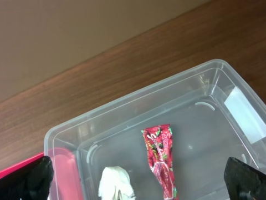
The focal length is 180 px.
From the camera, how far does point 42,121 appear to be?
1.430 ft

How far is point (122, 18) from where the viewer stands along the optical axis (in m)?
0.421

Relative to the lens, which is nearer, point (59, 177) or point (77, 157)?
point (59, 177)

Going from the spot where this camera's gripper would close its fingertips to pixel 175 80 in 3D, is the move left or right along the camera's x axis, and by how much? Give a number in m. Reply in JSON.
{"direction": "right", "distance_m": 0.067}

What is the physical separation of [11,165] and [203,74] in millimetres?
440

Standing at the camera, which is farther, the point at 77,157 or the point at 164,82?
the point at 77,157

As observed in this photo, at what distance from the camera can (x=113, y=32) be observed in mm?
446

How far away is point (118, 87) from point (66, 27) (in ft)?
0.564

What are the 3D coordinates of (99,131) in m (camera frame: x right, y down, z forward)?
(-0.065, 0.062, 0.354)

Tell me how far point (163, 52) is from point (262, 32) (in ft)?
0.772

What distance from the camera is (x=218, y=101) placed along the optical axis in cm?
34.4

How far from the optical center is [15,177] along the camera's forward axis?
0.070 metres

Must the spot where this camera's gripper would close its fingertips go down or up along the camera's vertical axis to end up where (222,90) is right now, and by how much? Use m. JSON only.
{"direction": "up", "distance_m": 0.052}

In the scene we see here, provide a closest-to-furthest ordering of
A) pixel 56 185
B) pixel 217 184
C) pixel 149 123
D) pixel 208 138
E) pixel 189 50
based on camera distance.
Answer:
1. pixel 56 185
2. pixel 217 184
3. pixel 208 138
4. pixel 149 123
5. pixel 189 50

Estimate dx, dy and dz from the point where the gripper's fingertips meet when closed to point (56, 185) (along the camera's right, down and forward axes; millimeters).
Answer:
(-112, 88, 164)

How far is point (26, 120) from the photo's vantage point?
45.1 centimetres

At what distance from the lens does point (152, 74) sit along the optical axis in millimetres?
425

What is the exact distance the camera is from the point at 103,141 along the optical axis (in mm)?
372

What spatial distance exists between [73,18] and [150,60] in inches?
7.70

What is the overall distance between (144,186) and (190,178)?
8.1 cm

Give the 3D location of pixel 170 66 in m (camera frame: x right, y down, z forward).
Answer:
(0.088, -0.079, 0.423)

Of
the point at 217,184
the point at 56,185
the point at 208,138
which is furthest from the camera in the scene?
the point at 208,138

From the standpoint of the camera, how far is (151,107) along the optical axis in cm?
34.3

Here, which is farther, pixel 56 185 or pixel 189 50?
pixel 189 50

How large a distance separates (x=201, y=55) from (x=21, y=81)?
0.457 meters

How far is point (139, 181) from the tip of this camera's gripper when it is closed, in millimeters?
255

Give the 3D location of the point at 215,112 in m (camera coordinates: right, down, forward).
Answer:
(0.161, 0.024, 0.345)
